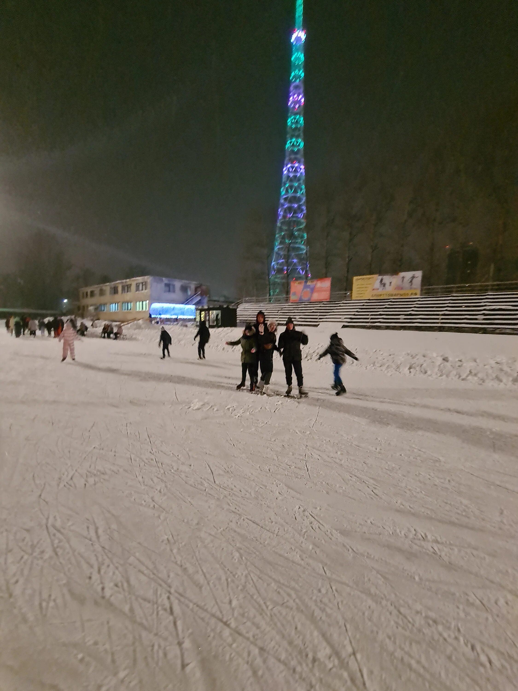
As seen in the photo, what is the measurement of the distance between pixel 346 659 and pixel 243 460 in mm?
2350

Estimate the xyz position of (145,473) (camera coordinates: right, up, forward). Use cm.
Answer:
(-118, -134, 343)

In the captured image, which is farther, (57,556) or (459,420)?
(459,420)

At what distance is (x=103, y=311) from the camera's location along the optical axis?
5747cm

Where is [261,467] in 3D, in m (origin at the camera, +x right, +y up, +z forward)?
(0.03, -1.36, 3.66)

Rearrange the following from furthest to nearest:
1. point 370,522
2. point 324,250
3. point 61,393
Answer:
point 324,250 → point 61,393 → point 370,522

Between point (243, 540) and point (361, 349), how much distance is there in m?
13.0

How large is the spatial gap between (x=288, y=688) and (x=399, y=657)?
1.86 ft

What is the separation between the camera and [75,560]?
2.17 metres

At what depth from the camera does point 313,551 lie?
2.33m

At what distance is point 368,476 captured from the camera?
11.5ft

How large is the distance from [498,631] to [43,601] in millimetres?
2480

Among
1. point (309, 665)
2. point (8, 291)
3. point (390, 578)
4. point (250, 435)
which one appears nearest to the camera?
point (309, 665)

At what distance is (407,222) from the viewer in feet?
99.9

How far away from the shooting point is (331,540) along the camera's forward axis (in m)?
2.45

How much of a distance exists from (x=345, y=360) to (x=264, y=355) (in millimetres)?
1821

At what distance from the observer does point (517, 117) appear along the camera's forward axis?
2409 cm

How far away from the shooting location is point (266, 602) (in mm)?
1888

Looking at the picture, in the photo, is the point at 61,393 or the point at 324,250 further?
the point at 324,250

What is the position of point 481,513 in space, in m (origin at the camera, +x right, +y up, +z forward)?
(1.93, -1.45, 2.85)

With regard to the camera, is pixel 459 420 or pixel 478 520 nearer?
pixel 478 520

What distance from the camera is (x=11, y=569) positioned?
2.07 metres

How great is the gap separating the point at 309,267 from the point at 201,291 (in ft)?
65.1
